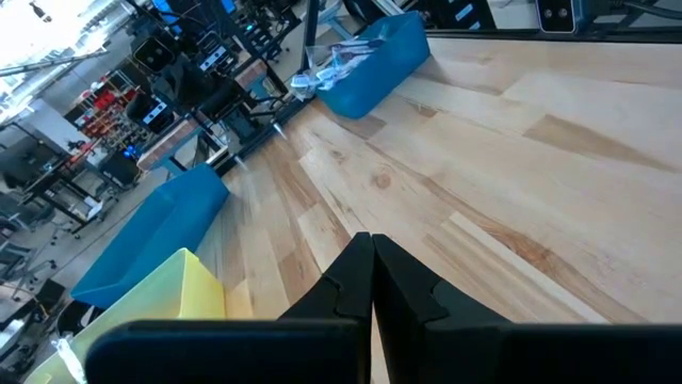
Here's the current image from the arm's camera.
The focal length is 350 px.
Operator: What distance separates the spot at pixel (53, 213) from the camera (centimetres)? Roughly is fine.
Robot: approx. 514 centimetres
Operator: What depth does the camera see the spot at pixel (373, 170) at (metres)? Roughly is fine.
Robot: approx. 0.42 metres
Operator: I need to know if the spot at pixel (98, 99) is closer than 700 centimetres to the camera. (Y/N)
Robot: Y
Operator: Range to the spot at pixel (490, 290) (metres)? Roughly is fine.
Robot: approx. 0.24 metres
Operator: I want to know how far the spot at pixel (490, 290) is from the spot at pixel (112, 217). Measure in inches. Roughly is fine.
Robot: approx. 222 inches
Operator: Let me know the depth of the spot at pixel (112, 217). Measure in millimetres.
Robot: approx. 4777 millimetres
